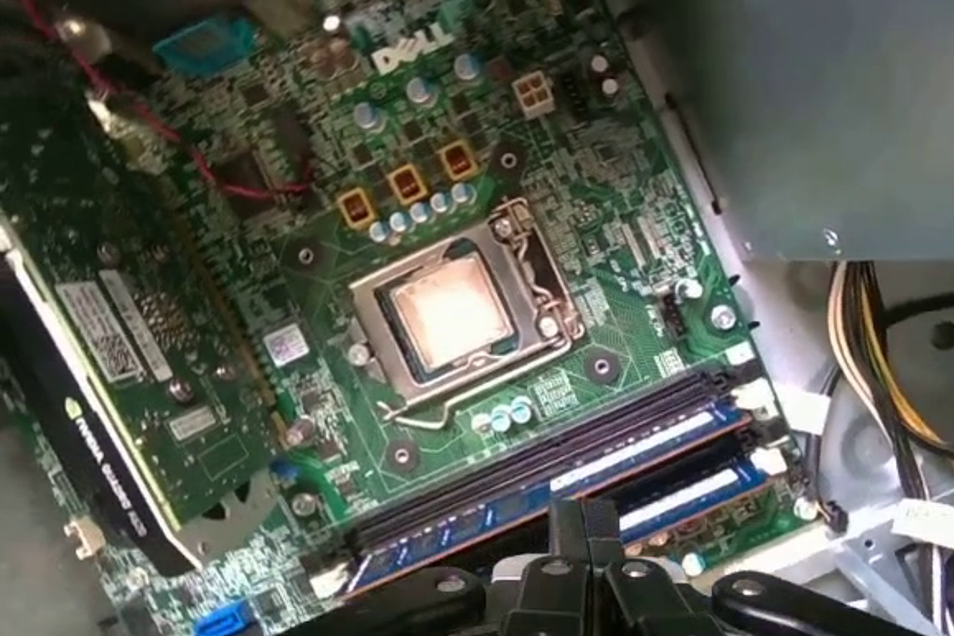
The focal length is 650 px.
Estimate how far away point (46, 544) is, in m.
0.218
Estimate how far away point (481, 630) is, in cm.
10.4
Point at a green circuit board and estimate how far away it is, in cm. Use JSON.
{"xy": [206, 297], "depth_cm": 20.9}
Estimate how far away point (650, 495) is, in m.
0.204
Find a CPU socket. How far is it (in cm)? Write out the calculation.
Location: (470, 310)
Opposite edges: (373, 357), (556, 267)
Size in pixels = sqrt((556 - 373)**2 + (357 - 267)**2) = 204 px
True size ~ 6.8 cm
Depth = focal length * true size / size in pixels = 650 * 6.8 / 204 = 21.7 cm
